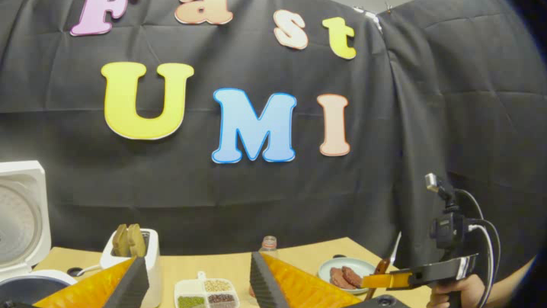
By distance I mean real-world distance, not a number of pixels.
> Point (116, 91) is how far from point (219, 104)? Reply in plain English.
In the real scene, point (219, 104) and point (116, 91) are separated by 40.3 cm, point to point.
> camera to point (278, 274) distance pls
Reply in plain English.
The range from the camera to point (278, 274) is 11.9 cm.
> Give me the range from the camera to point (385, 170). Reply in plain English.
The camera depth at point (385, 170) is 125.7 cm.
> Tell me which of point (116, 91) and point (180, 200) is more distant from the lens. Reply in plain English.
Of the pair point (116, 91) and point (180, 200), the one farther out is point (180, 200).
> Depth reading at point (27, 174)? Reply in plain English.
The estimated depth of point (27, 174) from the camera is 25.4 cm.
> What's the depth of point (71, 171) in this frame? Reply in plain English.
In camera coordinates, point (71, 171) has a depth of 66.7 cm.
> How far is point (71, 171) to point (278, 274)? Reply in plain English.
From point (71, 171) to point (278, 274) it is 92.4 cm.
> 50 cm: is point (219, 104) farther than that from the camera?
Yes
